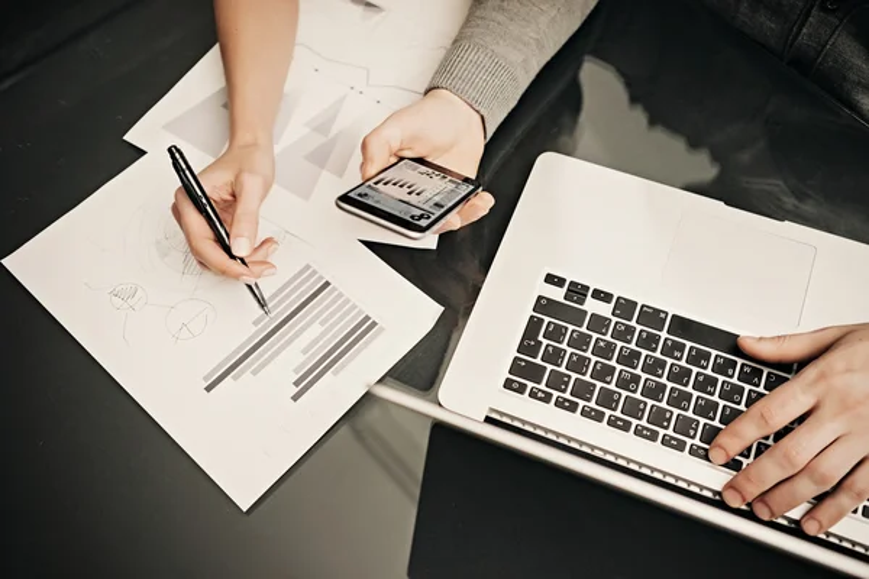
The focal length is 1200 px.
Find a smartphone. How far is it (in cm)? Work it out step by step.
Position in the image: (410, 197)
Endpoints: (338, 204), (480, 188)
Size in the image = √((480 − 338)² + (204 − 188)²) = 143 px
Real size ≈ 10.0 cm
Distance from the camera = focal length × real size ÷ size in the image = 1200 × 10.0 ÷ 143 = 83.9 cm
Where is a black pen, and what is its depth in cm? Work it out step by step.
Position in the image: (209, 213)
Endpoints: (170, 146), (270, 314)
Size in the image = √((270 − 170)² + (314 − 146)²) = 196 px
Real size ≈ 13.6 cm
Distance from the camera = focal length × real size ÷ size in the image = 1200 × 13.6 ÷ 196 = 83.3 cm
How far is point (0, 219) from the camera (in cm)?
92.8
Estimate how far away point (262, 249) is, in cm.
87.0
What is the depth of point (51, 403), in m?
0.85
